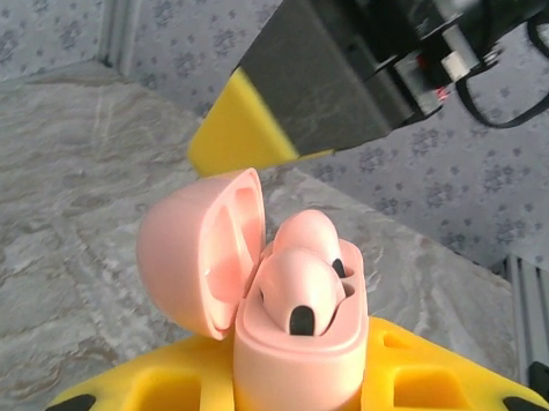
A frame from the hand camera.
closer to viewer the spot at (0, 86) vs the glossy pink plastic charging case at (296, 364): the glossy pink plastic charging case at (296, 364)
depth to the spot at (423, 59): 0.160m
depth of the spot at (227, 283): 0.072m
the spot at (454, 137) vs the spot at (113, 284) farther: the spot at (454, 137)
